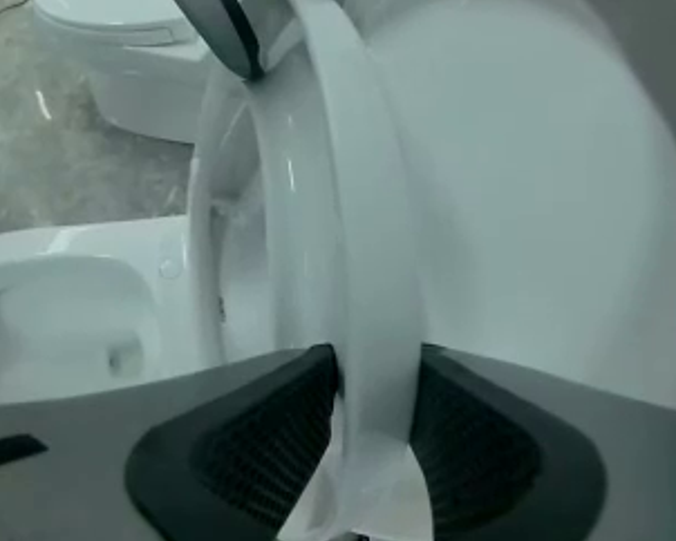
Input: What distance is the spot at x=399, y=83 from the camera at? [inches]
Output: 7.6 inches.
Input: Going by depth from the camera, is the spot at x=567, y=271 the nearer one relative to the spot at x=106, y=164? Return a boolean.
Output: True
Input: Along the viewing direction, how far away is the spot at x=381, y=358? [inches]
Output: 3.7 inches.
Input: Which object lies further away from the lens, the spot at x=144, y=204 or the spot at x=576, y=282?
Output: The spot at x=144, y=204.
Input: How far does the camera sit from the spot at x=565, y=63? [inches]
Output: 4.4 inches.
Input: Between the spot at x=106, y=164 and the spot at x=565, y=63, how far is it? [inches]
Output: 44.8 inches.
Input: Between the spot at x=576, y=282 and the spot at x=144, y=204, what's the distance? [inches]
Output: 40.6 inches.
